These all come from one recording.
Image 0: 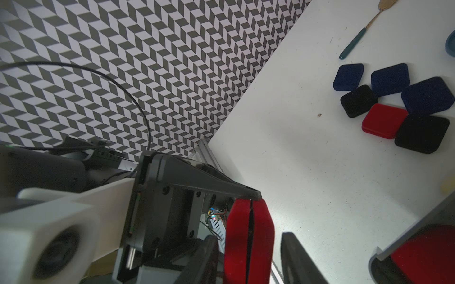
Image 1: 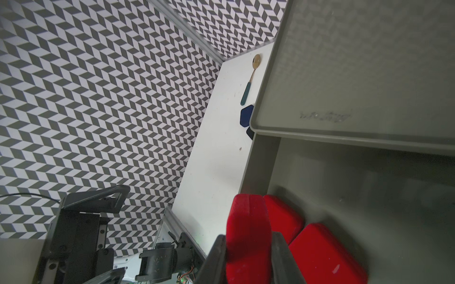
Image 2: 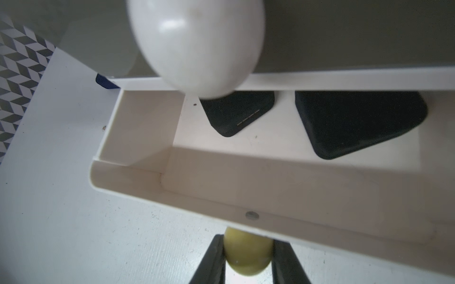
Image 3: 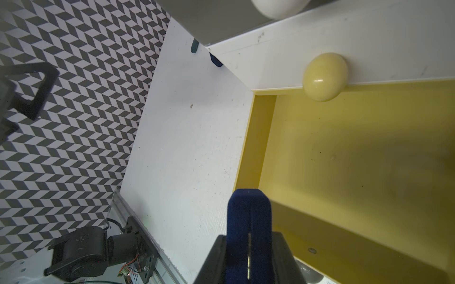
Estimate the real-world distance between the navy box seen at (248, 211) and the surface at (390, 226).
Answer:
157 mm
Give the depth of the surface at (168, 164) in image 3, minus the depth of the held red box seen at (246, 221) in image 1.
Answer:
323 mm
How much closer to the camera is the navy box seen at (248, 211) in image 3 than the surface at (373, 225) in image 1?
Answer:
55 mm
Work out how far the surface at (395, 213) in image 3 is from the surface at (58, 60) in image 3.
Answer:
778 mm
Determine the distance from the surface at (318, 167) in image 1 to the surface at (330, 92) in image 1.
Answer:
81 mm
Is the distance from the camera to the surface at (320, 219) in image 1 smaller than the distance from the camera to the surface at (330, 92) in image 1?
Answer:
No
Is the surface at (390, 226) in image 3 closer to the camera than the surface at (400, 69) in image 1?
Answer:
No
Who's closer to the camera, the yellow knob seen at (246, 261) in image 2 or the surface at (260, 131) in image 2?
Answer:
The yellow knob seen at (246, 261) in image 2
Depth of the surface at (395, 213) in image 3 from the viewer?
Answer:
149 mm
